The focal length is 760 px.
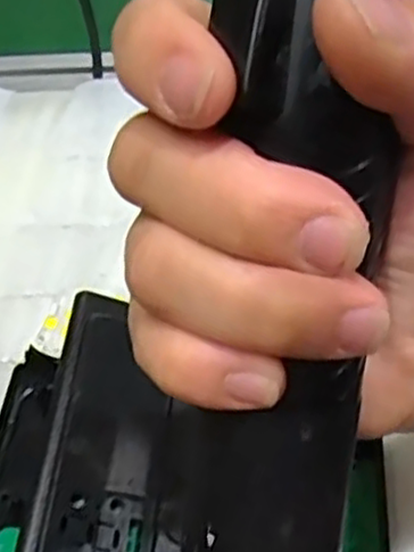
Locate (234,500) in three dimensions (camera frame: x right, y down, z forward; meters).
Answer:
(0.006, 0.044, 0.155)

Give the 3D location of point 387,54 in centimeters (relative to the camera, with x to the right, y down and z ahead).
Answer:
(2.8, -3.4, 11.3)

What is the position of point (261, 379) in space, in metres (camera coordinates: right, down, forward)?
(0.010, 0.019, 0.140)

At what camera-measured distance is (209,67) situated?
0.124m

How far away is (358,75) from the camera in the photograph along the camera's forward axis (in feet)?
0.387

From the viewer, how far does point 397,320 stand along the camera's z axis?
165 millimetres

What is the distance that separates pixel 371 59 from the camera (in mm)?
114

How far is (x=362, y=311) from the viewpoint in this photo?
5.34 inches

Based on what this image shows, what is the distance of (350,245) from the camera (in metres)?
0.131

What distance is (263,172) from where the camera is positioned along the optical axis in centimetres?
13.0

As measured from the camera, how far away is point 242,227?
0.424 ft

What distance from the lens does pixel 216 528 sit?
157 millimetres
